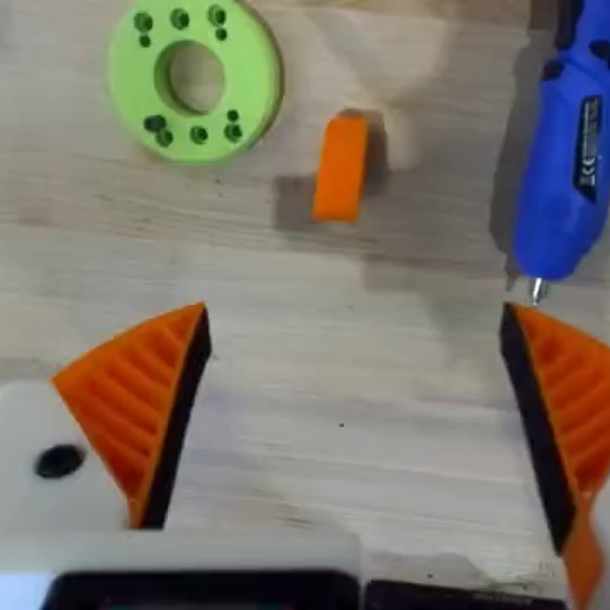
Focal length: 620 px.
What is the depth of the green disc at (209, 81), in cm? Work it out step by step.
True span ≈ 8.9 cm
Edges: (110, 81), (280, 81)
Span in pixels = 280 − 110 = 170 px
Distance from the camera = focal length × true span / span in pixels = 620 × 8.9 / 170 = 32.5 cm
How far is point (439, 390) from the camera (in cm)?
40.0
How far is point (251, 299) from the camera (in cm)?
38.4
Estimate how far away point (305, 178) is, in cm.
35.5
